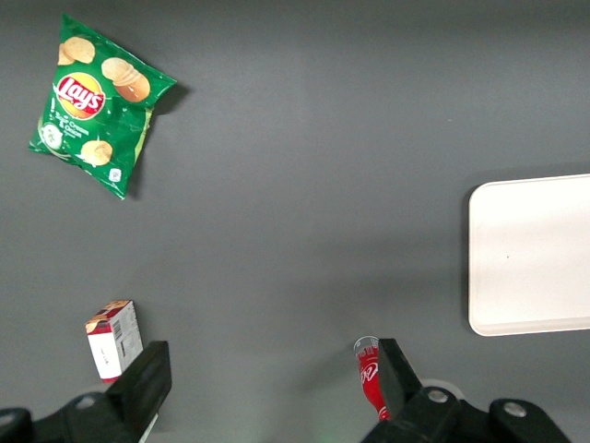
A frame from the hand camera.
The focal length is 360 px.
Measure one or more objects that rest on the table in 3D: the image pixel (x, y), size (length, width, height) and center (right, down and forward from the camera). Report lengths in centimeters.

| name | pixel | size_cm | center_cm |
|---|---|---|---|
| green chip bag | [95, 118] | [19.8, 16.4, 7.4] | [-29.4, -16.4, 53.4] |

